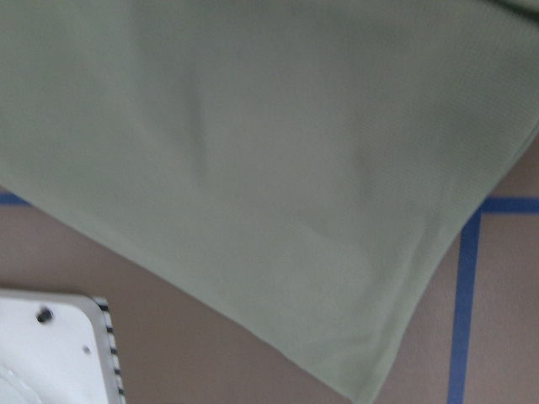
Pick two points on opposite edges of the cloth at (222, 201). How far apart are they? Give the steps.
True size ≈ 31.5 cm
Endpoints: (30, 201), (480, 201)
Size in the image = 480 - 30 = 450 px
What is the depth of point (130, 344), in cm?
31.8
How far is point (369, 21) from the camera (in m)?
0.22
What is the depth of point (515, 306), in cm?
24.0
